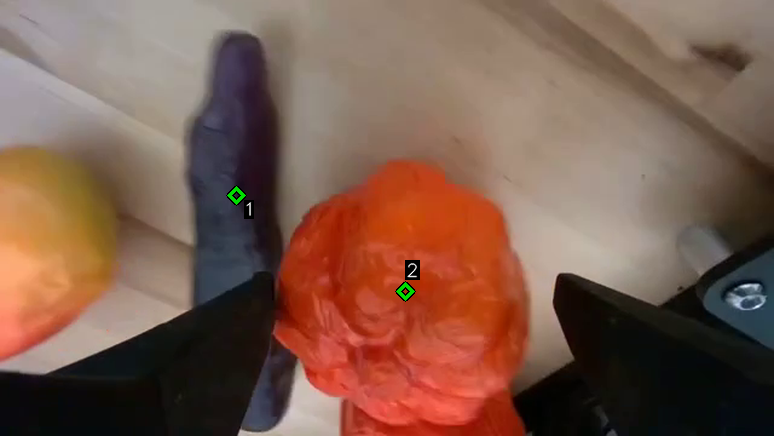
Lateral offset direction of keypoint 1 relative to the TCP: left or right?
left
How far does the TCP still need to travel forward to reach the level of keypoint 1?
17 mm
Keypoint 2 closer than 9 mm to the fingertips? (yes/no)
no
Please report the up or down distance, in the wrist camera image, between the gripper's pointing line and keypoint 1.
22 mm up
